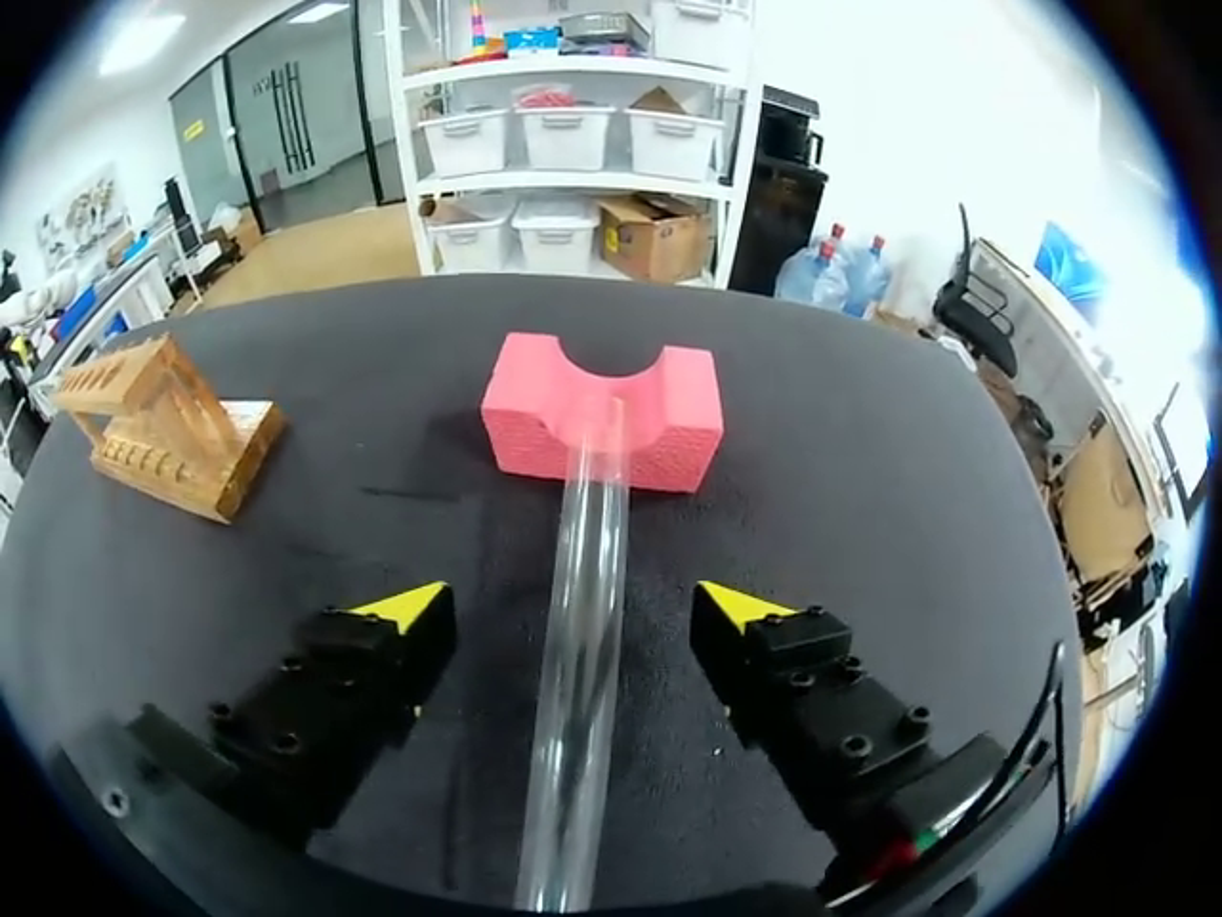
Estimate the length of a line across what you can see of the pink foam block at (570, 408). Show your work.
True span ≈ 7.9 cm
Edges: (484, 400), (722, 424)
Apparent span = sqrt((722 - 484)^2 + (424 - 400)^2) = 239 px
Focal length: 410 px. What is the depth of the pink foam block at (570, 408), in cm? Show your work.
Distance = focal length * true span / apparent span = 410 * 7.9 / 239 = 13.6 cm
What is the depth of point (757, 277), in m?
1.490
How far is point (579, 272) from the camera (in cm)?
140.4
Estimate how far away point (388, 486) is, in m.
0.154
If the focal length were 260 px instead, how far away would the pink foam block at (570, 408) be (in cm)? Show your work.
Distance = focal length * true span / apparent span = 260 * 7.9 / 239 = 8.6 cm
